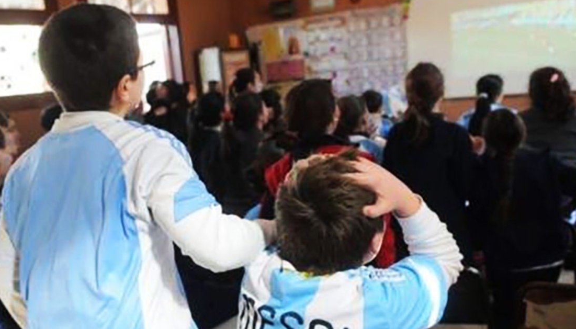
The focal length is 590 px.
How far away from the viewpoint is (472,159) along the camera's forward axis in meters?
2.38

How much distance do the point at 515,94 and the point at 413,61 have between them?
43.8 inches

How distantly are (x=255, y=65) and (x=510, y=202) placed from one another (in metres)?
5.51

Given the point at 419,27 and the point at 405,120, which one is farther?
the point at 419,27

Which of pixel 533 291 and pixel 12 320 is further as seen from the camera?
pixel 533 291

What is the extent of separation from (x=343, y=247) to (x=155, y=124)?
11.2 feet

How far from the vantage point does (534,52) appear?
5.78 metres

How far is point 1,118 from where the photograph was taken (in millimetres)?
2869

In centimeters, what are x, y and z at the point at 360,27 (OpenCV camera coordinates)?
(81, -153, 673)

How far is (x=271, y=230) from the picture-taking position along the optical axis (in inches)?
41.4

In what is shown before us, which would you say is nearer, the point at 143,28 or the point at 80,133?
the point at 80,133

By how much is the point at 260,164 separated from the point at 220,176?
2.42 feet

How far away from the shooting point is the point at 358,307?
0.96 metres

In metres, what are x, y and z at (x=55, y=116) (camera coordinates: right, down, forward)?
(-1.41, -0.29, 3.54)

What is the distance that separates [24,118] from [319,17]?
350 centimetres

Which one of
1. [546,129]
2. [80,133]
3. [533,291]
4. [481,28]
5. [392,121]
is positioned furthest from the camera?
[481,28]

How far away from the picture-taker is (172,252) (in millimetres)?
1073

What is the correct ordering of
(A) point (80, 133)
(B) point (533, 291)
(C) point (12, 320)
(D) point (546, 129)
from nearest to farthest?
(A) point (80, 133)
(C) point (12, 320)
(B) point (533, 291)
(D) point (546, 129)

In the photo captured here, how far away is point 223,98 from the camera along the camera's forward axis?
348 cm

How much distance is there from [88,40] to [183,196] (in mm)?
296

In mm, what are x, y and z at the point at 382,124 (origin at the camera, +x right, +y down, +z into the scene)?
(679, -288, 4296)

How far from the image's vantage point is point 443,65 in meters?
6.31

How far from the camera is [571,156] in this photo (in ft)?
9.84
